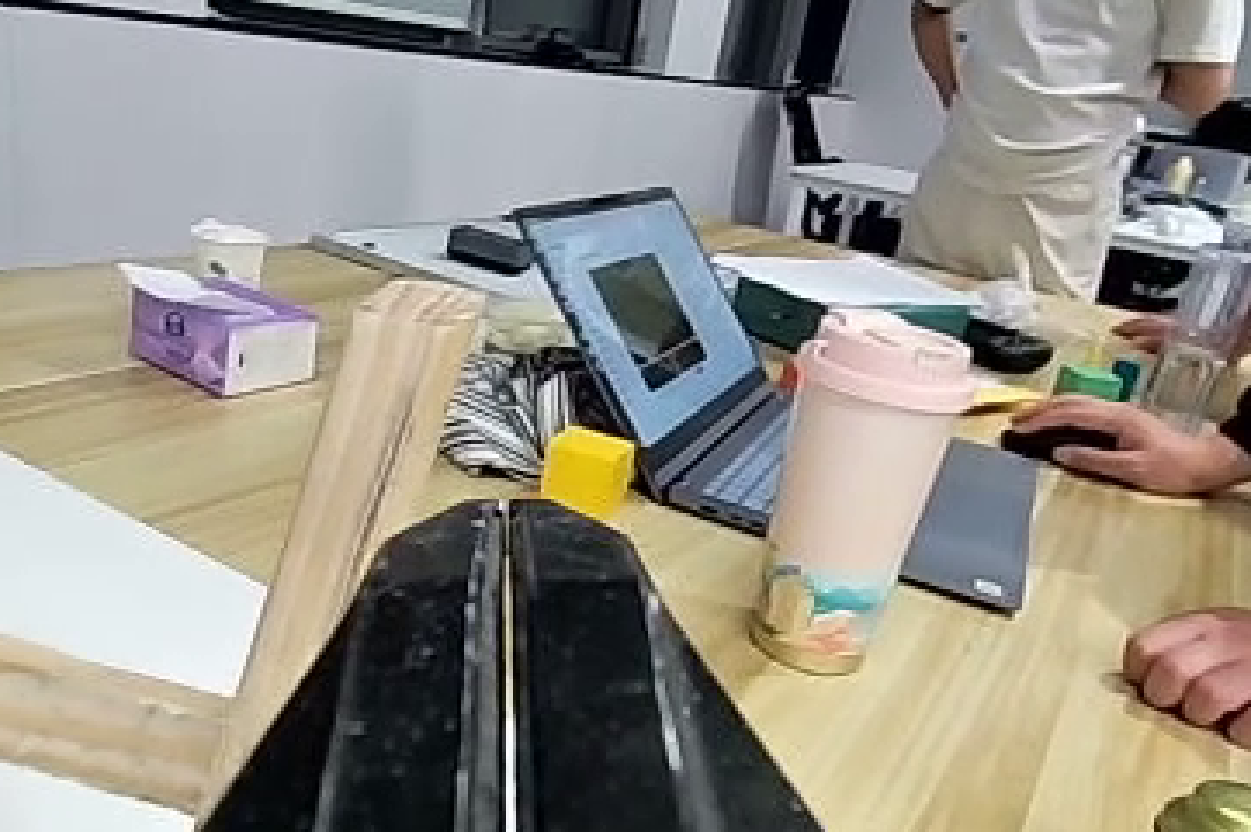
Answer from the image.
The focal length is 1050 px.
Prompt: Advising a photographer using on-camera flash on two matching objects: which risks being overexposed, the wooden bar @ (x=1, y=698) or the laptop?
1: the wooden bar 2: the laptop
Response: 1: the wooden bar

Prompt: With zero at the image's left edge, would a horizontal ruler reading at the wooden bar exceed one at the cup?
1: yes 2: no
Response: 2: no

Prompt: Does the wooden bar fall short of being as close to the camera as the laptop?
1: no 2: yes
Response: 1: no

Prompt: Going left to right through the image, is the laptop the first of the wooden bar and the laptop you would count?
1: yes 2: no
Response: 2: no

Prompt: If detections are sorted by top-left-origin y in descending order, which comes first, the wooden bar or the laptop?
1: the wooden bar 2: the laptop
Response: 1: the wooden bar

